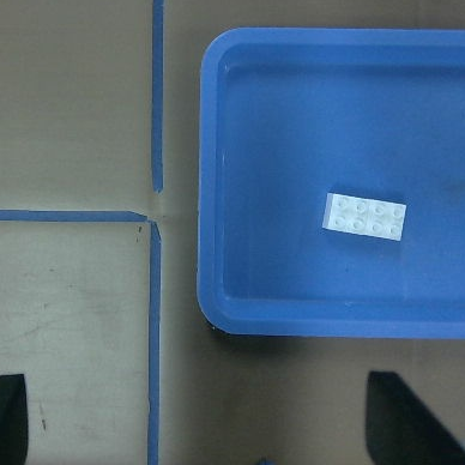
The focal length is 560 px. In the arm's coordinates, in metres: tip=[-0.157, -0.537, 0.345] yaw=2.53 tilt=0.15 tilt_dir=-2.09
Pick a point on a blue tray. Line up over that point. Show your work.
Blue tray: at (418, 118)
Spot straight below the gripper: (179, 255)
Error right in the image ≈ 0.219 m
Error up in the image ≈ 0.121 m
Image right, in the arm's axes = (cos(yaw), sin(yaw)) = (cos(2.53), sin(2.53)) = (-0.819, 0.574)
Image up, in the arm's axes = (-sin(yaw), cos(yaw)) = (-0.574, -0.819)
Move = error right × image right + error up × image up = 0.219 × (-0.819, 0.574) + 0.121 × (-0.574, -0.819) = (-0.249, 0.027) m
Goal = tip + move = (-0.157, -0.537) + (-0.249, 0.027) = (-0.406, -0.510) m
Length of the move = √((-0.249)² + 0.027²) = 0.250 m
Lined up before the move (within 0.02 m)? 0.250 ≥ 0.02, so no
